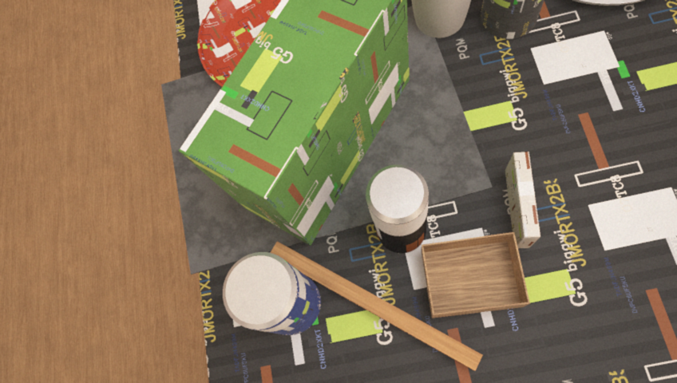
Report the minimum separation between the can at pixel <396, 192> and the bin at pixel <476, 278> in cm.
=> 0.5
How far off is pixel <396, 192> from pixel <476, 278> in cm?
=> 16.3
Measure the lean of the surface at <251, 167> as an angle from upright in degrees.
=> 90
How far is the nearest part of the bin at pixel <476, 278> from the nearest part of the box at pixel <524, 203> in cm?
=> 0.4
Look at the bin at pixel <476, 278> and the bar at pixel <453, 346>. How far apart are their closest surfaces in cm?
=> 0.9
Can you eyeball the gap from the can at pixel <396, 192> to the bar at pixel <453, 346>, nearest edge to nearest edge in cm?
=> 5.0
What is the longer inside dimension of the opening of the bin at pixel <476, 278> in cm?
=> 8.8
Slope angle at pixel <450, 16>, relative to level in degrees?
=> 86
